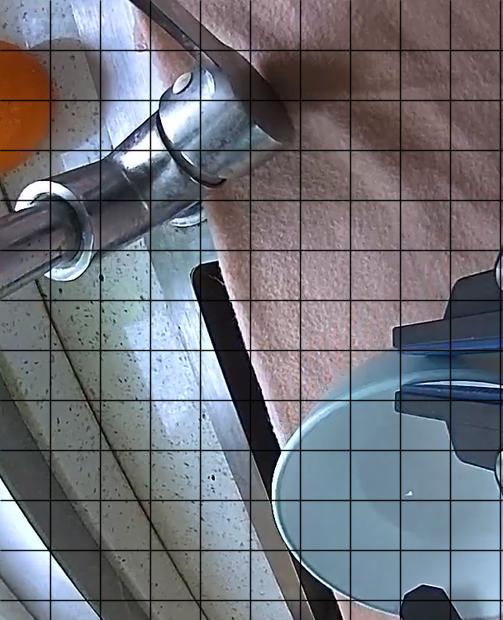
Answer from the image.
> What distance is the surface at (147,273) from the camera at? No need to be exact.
approx. 11 inches
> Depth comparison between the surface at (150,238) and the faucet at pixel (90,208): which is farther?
the surface at (150,238)
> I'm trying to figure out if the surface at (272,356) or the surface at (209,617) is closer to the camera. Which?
the surface at (272,356)
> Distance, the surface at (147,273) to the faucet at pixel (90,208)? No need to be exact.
approx. 5 inches
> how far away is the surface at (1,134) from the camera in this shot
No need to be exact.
approx. 9 inches
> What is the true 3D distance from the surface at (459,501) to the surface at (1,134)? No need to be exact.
approx. 10 inches
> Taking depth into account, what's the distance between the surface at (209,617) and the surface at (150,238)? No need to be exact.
approx. 15 inches
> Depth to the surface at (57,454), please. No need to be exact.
approx. 12 inches
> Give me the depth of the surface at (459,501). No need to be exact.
approx. 6 inches
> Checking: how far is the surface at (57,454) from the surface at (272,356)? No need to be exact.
approx. 7 inches
